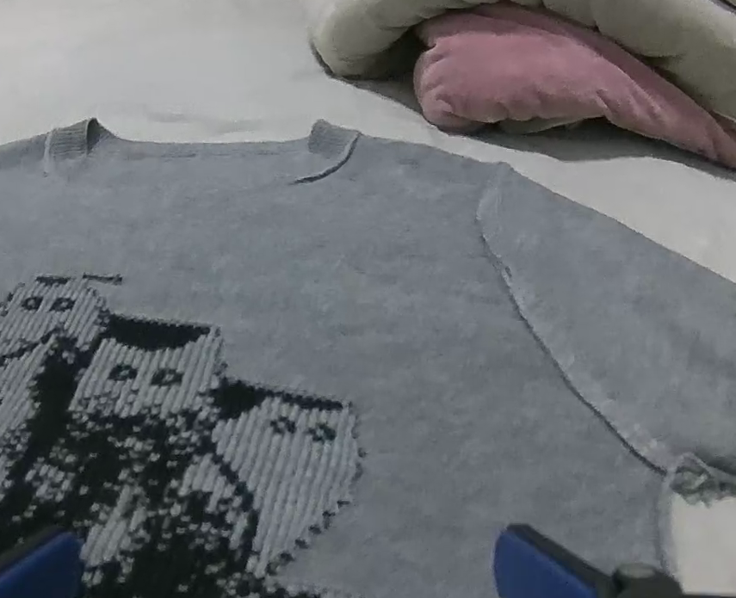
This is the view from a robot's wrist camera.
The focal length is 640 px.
(1) Say whether point (105, 23) sits closer to the lens than point (396, 564) does.
Solution: no
(2) Say whether point (140, 100) sits closer to the lens than point (231, 414) does.
Solution: no
(3) Say whether point (371, 564) sits closer to the lens than point (534, 422) does.
Solution: yes
(4) How far does point (681, 507) lie from the point of view of this shot?
Solution: 19.5 centimetres
(5) what is distance between point (231, 414) and point (681, 507)
Solution: 16.0 centimetres
